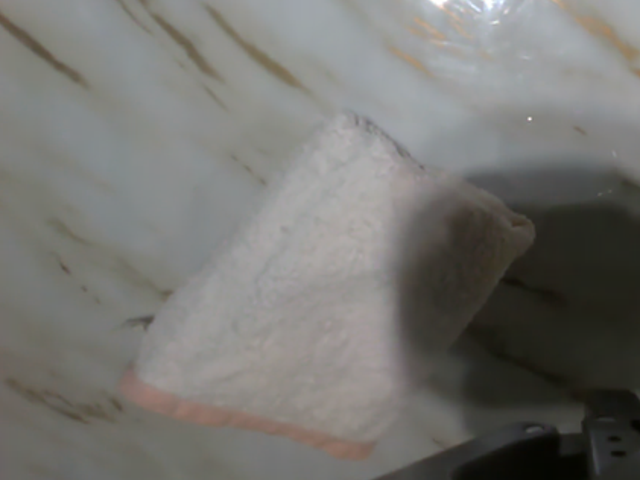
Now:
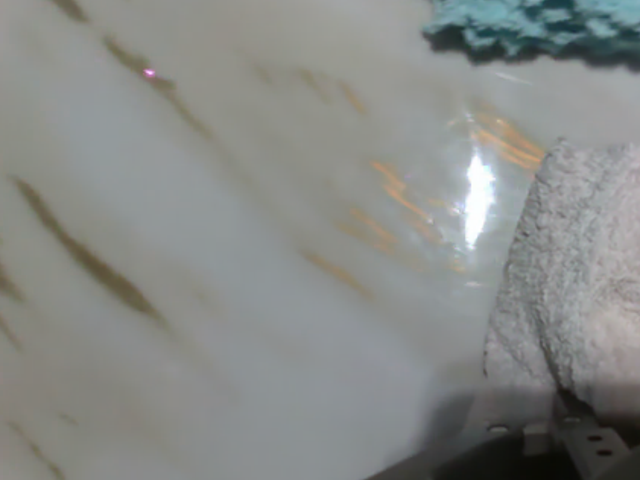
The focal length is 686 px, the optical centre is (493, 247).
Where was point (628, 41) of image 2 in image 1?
out of view
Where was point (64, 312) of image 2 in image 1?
[250, 86]
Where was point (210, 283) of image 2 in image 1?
[334, 66]
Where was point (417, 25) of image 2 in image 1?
out of view
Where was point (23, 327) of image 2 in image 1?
[227, 95]
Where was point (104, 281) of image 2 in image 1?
[271, 66]
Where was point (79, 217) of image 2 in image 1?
[250, 26]
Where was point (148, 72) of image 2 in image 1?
out of view
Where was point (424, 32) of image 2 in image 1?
out of view
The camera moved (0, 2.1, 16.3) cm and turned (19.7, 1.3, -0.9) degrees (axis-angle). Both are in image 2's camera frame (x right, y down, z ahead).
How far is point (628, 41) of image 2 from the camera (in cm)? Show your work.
Same point in image 1: out of view, so can't triangulate
Estimated depth ≈ 23.5 cm
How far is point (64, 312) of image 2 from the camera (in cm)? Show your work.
Same point in image 1: (250, 86)
Lens distortion: small
Without the rotation = (250, 86) rotated by (-19.7, -1.3, 0.9) degrees = (238, 321)
Parallax in x = 238 - 64 = 174 px
Pixels from centre = 238 - 493 = -255 px
Depth = (focal length × move right - pixels from centre × move ahead) / parallax = (686 × 0 - (-255) × 16.3) / 174 = (0 - (-4156.5)) / 174 = 4156.5 / 174 = 23.9 cm
